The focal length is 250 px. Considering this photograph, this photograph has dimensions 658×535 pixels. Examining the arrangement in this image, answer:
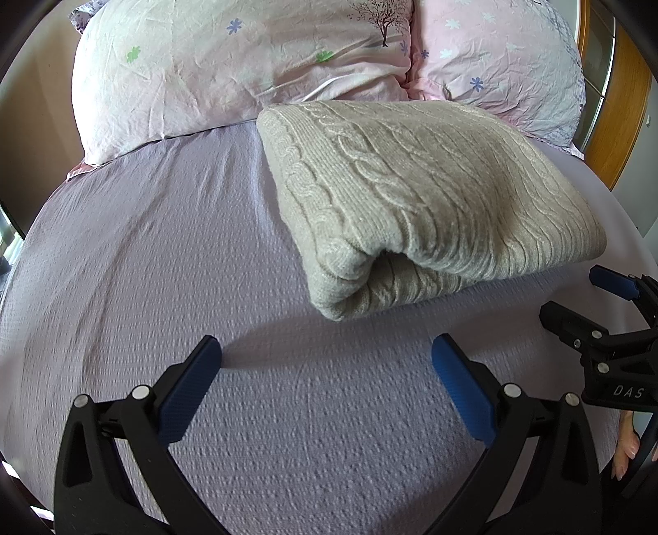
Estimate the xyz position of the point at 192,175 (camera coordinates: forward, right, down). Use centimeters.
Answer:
(19.0, -12.0, -8.3)

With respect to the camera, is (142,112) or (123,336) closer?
(123,336)

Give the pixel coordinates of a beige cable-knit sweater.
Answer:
[420,198]

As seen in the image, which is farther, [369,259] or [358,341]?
[358,341]

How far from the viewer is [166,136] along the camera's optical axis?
0.247 meters

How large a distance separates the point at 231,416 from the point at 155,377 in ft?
0.149

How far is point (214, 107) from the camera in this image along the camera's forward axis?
23.4 cm

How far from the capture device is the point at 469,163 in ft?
0.364

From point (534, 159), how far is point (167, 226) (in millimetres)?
295

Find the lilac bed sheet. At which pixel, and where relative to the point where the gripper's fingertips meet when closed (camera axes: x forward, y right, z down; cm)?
[165,247], offset (1.1, -10.7, -4.9)

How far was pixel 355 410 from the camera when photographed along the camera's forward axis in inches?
3.68

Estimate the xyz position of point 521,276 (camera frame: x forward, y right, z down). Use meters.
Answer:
(0.136, 0.131, 0.005)

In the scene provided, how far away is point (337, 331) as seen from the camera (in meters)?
0.115

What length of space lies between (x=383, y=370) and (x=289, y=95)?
30.4 cm

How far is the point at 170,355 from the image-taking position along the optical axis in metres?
0.103

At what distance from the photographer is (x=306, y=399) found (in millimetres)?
96

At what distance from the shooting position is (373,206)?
8.3 cm

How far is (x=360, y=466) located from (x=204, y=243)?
14.7cm
